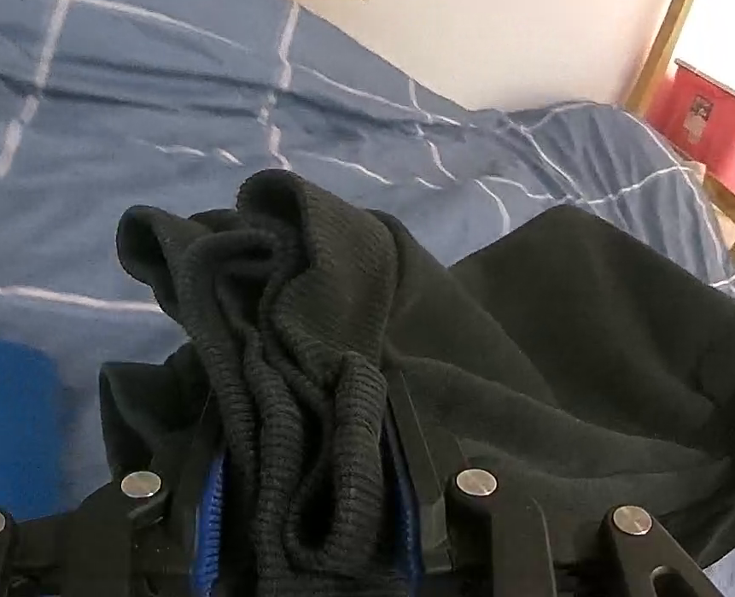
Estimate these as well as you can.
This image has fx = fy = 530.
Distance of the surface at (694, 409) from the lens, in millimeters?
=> It's about 165 millimeters away.
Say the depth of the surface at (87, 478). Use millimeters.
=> I'd estimate 272 millimeters.
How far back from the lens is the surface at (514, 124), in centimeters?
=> It's about 117.2 centimeters away.
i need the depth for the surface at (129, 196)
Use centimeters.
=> Around 47.6 centimeters.
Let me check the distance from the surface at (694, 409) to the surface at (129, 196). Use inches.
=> Looks like 19.4 inches.
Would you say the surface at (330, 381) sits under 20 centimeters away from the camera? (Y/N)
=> Y
